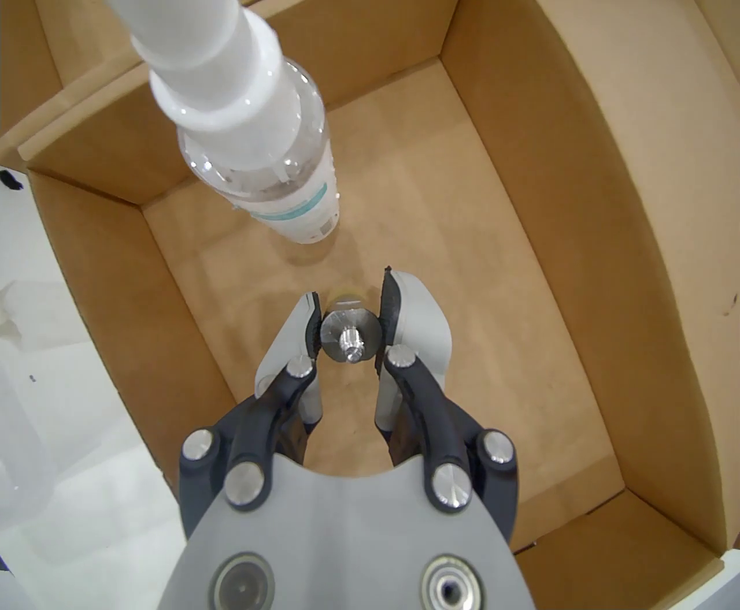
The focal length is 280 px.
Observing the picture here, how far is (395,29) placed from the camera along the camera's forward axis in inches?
4.95

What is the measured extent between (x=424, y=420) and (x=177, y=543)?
21.7cm

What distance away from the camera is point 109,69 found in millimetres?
95

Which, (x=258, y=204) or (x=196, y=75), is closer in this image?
(x=196, y=75)

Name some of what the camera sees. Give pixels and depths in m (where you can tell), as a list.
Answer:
- white cap [262,145]: 0.061 m
- threaded stud [349,338]

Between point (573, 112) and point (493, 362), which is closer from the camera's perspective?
point (573, 112)

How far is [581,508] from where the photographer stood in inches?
6.64

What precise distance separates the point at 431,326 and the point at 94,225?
0.157 m

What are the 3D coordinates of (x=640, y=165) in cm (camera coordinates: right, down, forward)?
(10.8, -4.9, 9.9)

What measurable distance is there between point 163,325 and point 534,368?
21.0 cm

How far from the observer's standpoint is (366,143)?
15.9 centimetres

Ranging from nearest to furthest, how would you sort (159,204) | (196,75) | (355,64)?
(196,75)
(355,64)
(159,204)

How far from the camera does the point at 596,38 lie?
0.100 m

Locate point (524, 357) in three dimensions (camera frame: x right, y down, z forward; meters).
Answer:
(0.097, 0.041, 0.165)

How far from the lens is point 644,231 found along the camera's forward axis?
0.333 ft

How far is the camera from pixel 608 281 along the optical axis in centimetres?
12.6

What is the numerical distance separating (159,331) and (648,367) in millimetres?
239

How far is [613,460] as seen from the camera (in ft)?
0.553
